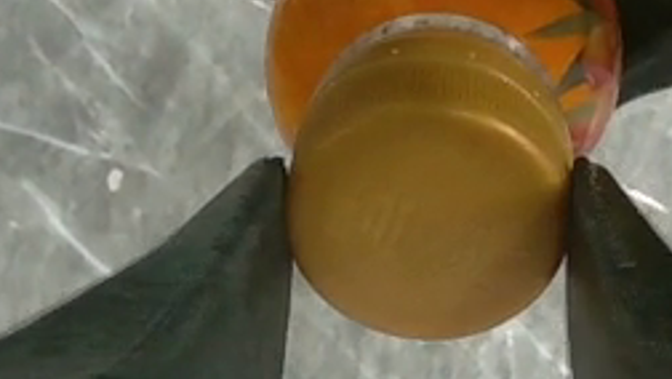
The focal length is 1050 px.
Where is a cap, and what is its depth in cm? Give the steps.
Position in the image: (430, 156)
Endpoints: (416, 338), (442, 27)
Apparent span = sqrt((442 - 416)**2 + (338 - 27)**2) = 312 px
Actual span ~ 4.3 cm
Distance from the camera = focal length * actual span / apparent span = 1050 * 4.3 / 312 = 14.5 cm
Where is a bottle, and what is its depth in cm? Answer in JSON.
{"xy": [441, 36], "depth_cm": 14.7}
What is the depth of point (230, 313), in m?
0.099
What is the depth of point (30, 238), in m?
0.376
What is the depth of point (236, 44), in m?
0.414
